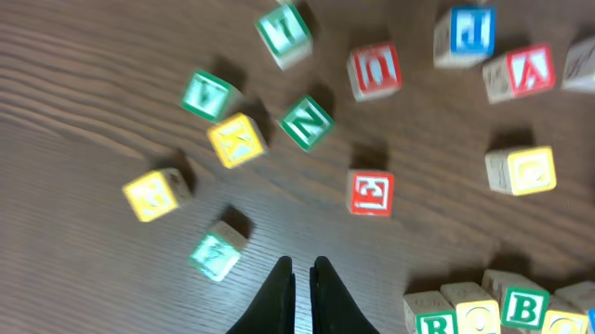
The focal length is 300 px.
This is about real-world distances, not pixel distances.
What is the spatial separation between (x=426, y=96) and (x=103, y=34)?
0.267 meters

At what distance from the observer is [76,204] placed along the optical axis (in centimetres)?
25.6

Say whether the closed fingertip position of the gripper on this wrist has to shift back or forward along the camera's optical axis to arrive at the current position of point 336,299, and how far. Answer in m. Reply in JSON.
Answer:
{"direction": "back", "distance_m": 0.029}

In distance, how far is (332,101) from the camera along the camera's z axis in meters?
0.242

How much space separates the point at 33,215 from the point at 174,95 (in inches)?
6.43

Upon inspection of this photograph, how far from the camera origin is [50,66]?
25.0 centimetres

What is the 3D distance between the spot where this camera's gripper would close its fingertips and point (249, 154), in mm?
134

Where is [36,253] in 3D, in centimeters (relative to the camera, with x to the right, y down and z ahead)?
(-22.9, 7.5, 26.0)

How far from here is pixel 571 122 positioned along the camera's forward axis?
23.5 cm

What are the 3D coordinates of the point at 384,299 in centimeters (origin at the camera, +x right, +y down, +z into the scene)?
(7.1, 11.0, 25.0)

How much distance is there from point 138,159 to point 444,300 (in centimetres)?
27.1

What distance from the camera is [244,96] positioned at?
0.244 metres

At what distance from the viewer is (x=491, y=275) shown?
0.783 feet

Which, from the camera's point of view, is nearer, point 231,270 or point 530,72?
point 530,72

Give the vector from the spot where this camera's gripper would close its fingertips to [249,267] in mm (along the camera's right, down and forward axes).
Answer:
(-41, 51, 158)

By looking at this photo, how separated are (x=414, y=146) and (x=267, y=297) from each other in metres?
0.206

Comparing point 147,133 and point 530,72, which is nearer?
point 530,72

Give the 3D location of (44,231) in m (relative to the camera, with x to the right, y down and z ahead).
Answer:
(-0.221, 0.056, 0.259)

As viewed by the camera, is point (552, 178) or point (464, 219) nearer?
point (552, 178)

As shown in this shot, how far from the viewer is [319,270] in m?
0.082

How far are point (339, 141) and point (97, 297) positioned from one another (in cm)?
24.9

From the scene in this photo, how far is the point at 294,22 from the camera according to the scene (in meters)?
0.210

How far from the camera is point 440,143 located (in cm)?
24.0

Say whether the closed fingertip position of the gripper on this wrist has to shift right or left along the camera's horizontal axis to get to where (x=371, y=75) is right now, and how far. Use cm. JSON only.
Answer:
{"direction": "right", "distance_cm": 5.1}

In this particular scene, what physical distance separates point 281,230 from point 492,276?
0.564ft
